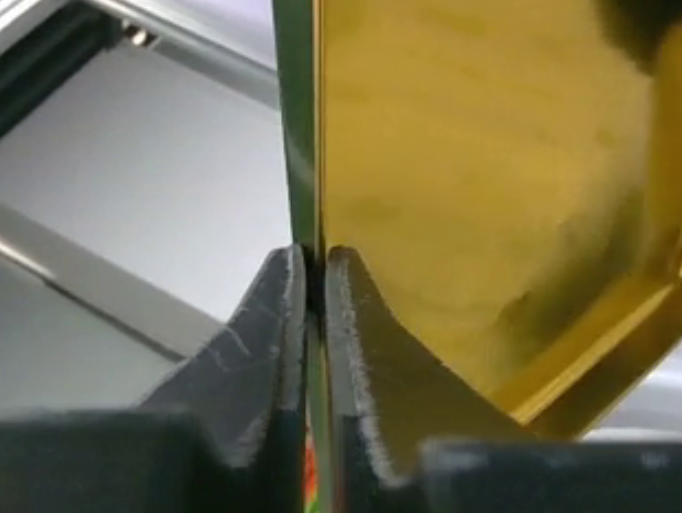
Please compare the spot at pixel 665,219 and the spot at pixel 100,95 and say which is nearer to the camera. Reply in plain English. The spot at pixel 665,219.
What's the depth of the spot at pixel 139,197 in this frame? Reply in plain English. Its depth is about 270 centimetres.
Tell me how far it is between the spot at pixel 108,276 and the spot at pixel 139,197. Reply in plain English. I'd say 27 centimetres.
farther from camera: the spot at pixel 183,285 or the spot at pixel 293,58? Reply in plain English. I'd go with the spot at pixel 183,285.
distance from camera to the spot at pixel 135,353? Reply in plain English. Depth: 271 centimetres.
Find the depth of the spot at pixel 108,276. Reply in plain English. Depth: 262 centimetres.
